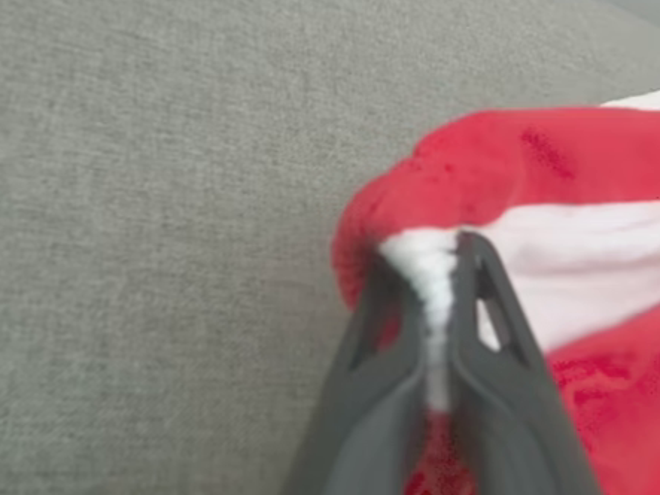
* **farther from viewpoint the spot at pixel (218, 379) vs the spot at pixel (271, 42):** the spot at pixel (271, 42)
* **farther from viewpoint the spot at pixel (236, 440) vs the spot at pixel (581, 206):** the spot at pixel (236, 440)
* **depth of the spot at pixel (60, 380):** 6.0 inches
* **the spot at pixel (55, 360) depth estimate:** 6.0 inches
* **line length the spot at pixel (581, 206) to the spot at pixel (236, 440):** 3.4 inches
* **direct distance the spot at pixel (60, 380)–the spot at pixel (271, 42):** 4.7 inches
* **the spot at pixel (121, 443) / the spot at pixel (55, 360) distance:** 0.8 inches
